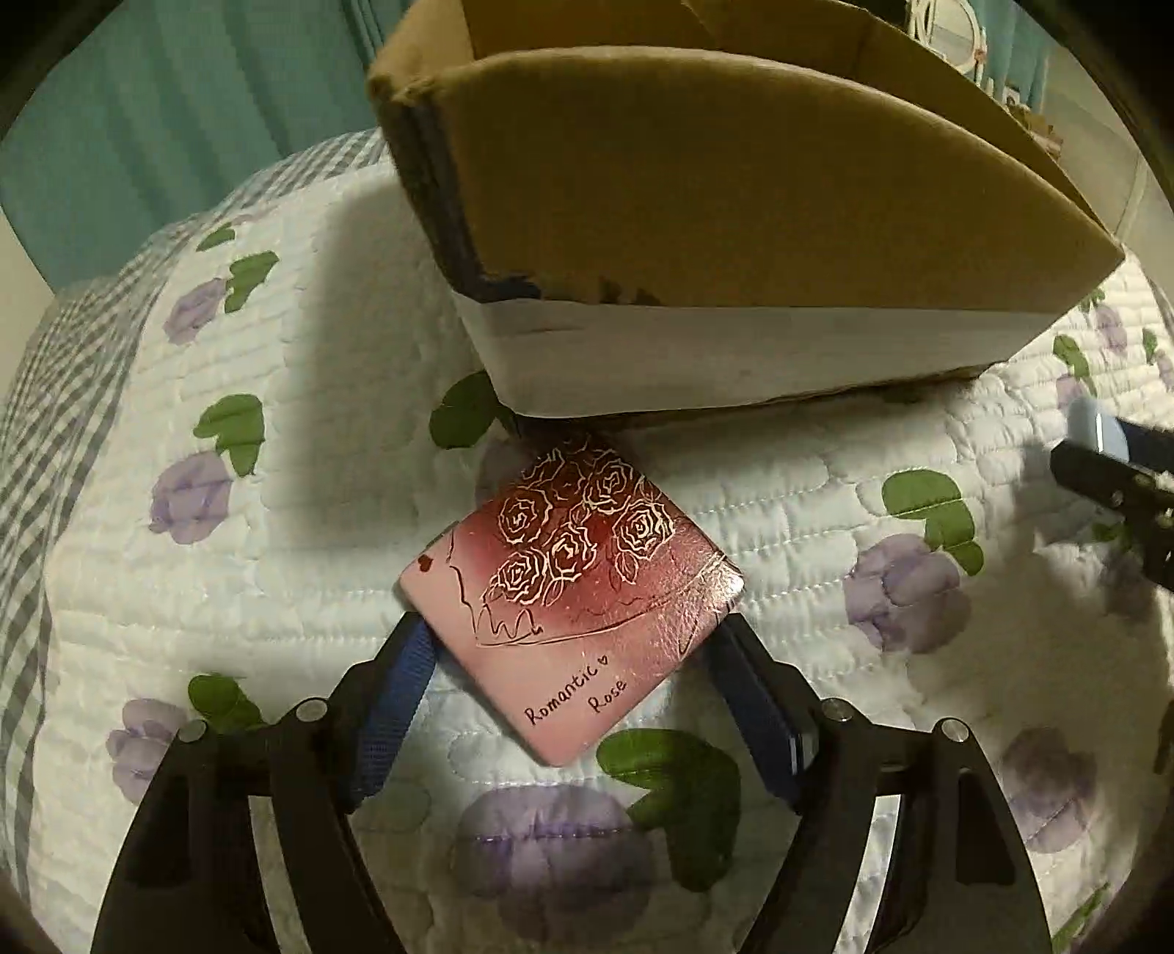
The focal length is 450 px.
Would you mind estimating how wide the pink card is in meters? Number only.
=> 0.068
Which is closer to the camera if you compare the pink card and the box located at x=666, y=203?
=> box
